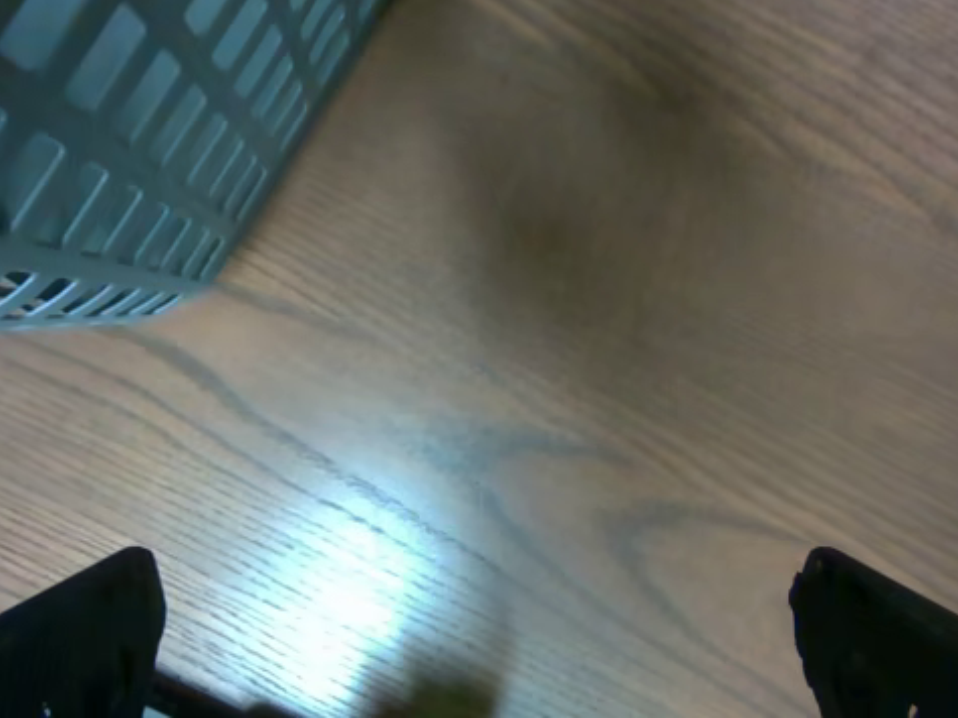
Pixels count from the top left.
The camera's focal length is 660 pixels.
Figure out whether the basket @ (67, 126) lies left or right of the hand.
Easy: left.
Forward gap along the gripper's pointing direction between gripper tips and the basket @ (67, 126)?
The basket @ (67, 126) is 9.6 centimeters ahead.
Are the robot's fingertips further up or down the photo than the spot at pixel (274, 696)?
The robot's fingertips are further up in the photo.
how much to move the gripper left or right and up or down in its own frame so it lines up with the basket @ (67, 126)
Go 9.9 centimeters to the left and 5.3 centimeters up.
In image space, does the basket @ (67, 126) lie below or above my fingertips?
The basket @ (67, 126) appears above the fingertips in the photo.
